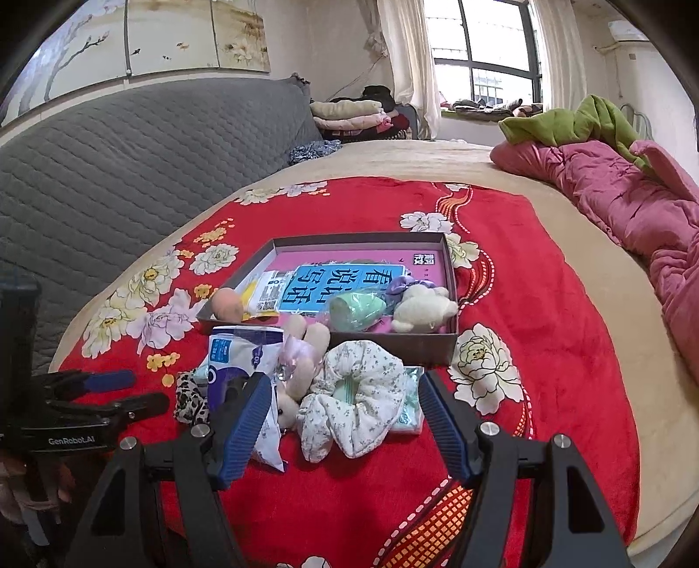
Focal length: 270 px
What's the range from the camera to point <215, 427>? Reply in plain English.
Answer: Depth: 7.6 centimeters.
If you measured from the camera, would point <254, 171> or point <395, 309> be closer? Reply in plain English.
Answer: Closer: point <395, 309>
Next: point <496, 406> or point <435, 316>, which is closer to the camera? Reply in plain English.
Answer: Should be point <496, 406>.
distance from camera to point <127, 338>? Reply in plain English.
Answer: It's roughly 31.5 centimeters from the lens.
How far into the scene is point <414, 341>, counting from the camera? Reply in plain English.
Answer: Estimated at 23.4 centimeters.
